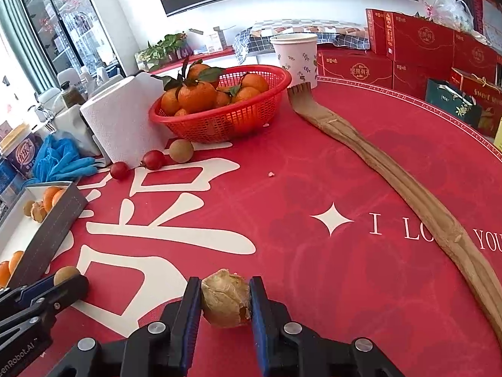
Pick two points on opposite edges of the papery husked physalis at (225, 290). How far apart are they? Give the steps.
Real size ~ 2.9 cm
Endpoints: (224, 268), (227, 328)
Apparent size = sqrt((227 - 224)**2 + (328 - 268)**2) = 60 px
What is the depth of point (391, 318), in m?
0.097
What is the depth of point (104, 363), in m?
0.062
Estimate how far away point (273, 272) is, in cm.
13.7
